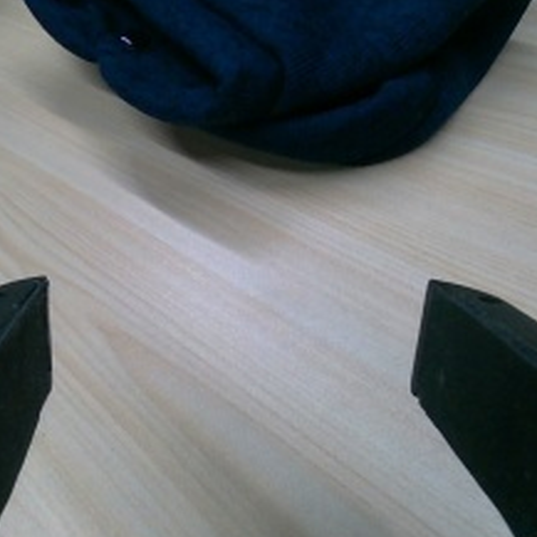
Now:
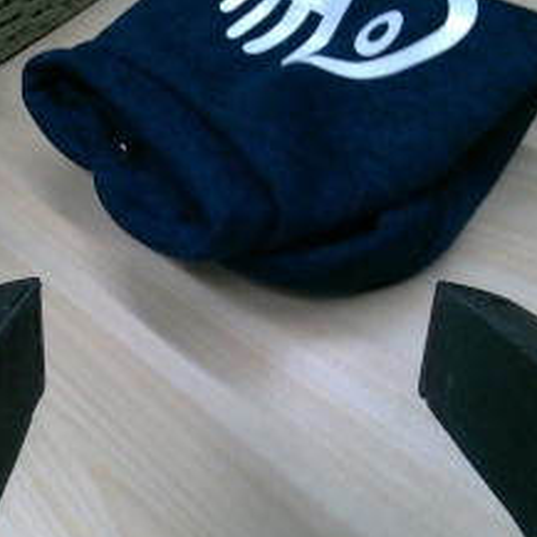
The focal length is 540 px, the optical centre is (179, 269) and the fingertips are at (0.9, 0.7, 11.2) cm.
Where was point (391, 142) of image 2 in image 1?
[393, 15]
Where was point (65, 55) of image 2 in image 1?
out of view
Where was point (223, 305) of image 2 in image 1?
[227, 184]
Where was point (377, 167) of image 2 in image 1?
[380, 36]
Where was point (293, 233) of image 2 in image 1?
[299, 96]
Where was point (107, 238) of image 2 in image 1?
[109, 134]
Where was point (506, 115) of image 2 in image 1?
out of view
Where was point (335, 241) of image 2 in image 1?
[339, 106]
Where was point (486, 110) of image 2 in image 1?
out of view
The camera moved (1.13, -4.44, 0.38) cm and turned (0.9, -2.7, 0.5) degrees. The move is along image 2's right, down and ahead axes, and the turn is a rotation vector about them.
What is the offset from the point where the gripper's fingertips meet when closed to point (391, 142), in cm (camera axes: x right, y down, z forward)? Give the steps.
Match in image 1: (393, 15)
Lens distortion: small
Corrected for the turn = (393, 15) rotated by (-0.9, 2.7, -0.5) degrees = (419, 18)
Parallax in y = 18 − 142 = -124 px
Pixels from centre = 18 − 269 = -251 px
Depth = (focal length × move down − pixels from centre × move ahead) / parallax = (540 × (-4.44) − (-251) × 0.38) / (-124) = (-2397.6 − (-95.38)) / (-124) = -2302.22 / (-124) = 18.6 cm
Right of the camera = (x − centre x) × depth / focal length = (391 − 179) × 18.6 / 540 = 7.3 cm
Down from the camera = (y − centre y) × depth / focal length = (142 − 269) × 18.6 / 540 = -4.4 cm
From the fingertips = (right, down, depth) − fingertips = (7.3, -4.4, 18.6) − (0.9, 0.7, 11.2) = (6.4, -5.1, 7.4) cm
Would closing now pinch that exact spot? no
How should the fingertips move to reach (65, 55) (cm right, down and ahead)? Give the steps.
Match in image 1: out of view, so can't triangulate
Depth by eye ≈ 24.5 cm
Right of the camera = (x − centre x) × depth / focal length = (65 − 179) × 24.5 / 540 = -5.2 cm
Down from the camera = (y − centre y) × depth / focal length = (55 − 269) × 24.5 / 540 = -9.7 cm
From the fingertips = (right, down, depth) − fingertips = (-5.2, -9.7, 24.5) − (0.9, 0.7, 11.2) = (-6.1, -10.4, 13.3) cm
Would closing now pinch that exact spot? no
